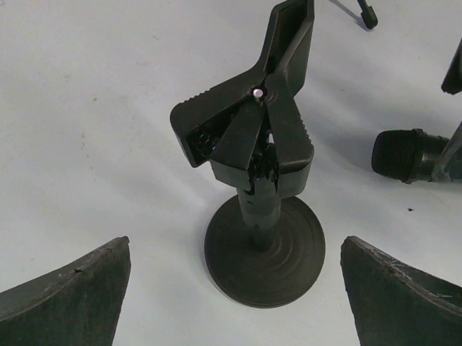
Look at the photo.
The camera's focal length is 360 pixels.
- tool tip to the black stand at column 237, row 124, distance please
- 5.2 cm
